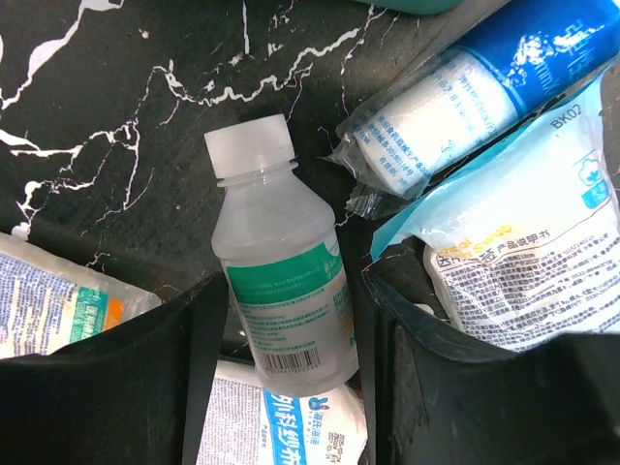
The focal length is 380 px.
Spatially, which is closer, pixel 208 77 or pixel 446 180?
pixel 446 180

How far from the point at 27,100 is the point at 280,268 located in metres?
0.140

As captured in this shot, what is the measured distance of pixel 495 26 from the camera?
112mm

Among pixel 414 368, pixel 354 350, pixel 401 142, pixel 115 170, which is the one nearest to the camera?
pixel 414 368

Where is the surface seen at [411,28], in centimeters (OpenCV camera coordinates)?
(3.6, -7.4, 13.5)

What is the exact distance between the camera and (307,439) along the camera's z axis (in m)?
0.179

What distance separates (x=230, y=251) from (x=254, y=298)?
0.018m

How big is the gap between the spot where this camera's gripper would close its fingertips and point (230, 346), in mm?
65

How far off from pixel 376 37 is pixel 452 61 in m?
0.035

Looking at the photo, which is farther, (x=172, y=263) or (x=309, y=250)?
(x=172, y=263)

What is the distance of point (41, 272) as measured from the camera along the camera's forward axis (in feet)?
0.554

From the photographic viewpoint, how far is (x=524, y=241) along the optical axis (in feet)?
0.416

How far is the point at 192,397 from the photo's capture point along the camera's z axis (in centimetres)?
9.8

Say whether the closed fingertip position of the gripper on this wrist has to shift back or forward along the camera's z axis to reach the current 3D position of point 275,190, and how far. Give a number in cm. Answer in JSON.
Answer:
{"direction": "back", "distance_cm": 2.4}

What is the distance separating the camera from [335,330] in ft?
0.446

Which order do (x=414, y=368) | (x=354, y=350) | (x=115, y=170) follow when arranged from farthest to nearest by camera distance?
(x=115, y=170)
(x=354, y=350)
(x=414, y=368)

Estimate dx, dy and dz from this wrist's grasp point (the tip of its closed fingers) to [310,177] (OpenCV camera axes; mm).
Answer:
(8, -41, 9)

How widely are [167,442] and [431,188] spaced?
0.348 feet

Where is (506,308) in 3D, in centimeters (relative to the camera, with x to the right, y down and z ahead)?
(7.2, 2.7, 13.9)

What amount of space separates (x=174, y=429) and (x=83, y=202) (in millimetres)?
133

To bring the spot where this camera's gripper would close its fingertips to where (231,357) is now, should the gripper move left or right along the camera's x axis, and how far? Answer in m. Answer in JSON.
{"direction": "left", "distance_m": 0.032}

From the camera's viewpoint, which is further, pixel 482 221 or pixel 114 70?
pixel 114 70

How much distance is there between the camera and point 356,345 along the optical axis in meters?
0.144

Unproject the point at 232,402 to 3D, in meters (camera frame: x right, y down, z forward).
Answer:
(-0.037, 0.079, 0.180)

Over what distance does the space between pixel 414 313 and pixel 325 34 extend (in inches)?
4.14

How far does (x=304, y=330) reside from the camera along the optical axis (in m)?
0.130

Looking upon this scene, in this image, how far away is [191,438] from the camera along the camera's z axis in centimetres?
9.8
